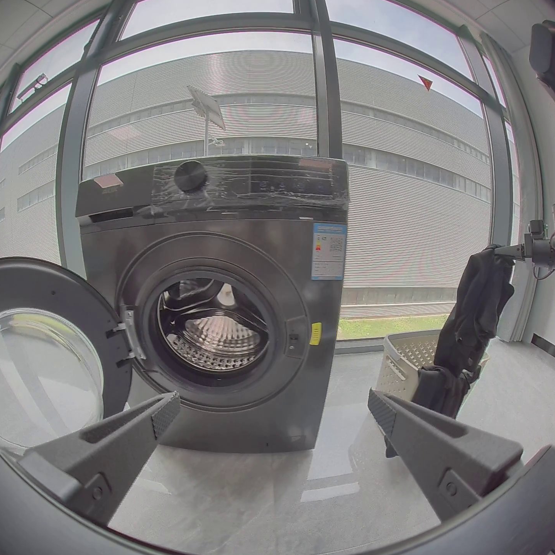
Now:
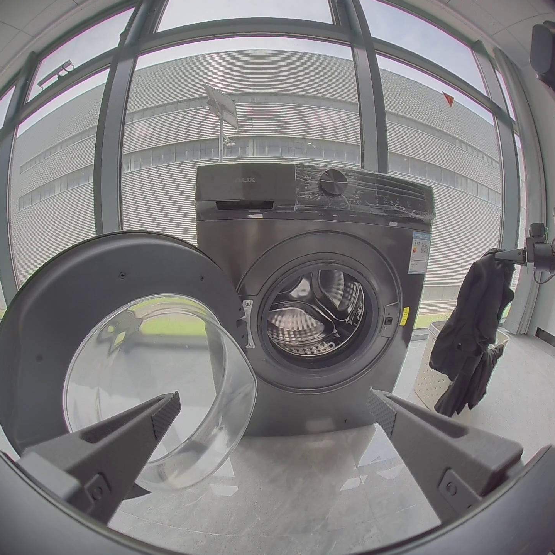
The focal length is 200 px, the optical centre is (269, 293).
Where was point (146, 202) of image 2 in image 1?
hidden
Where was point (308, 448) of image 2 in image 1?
[227, 467]
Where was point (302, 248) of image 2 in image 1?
[169, 255]
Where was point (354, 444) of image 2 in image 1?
[279, 470]
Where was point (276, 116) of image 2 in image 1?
[223, 114]
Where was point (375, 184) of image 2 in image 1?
[249, 168]
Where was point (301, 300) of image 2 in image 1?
[227, 308]
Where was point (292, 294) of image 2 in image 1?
[219, 300]
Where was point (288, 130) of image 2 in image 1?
[235, 127]
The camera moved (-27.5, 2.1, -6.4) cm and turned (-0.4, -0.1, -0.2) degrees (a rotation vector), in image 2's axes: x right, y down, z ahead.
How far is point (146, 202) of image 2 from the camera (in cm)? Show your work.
Same point in image 1: hidden, so can't triangulate
Depth by eye ≈ 99.8 cm
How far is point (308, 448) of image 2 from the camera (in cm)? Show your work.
Same point in image 1: (227, 467)
Lens distortion: too large to triangulate
Depth by eye ≈ 58.9 cm
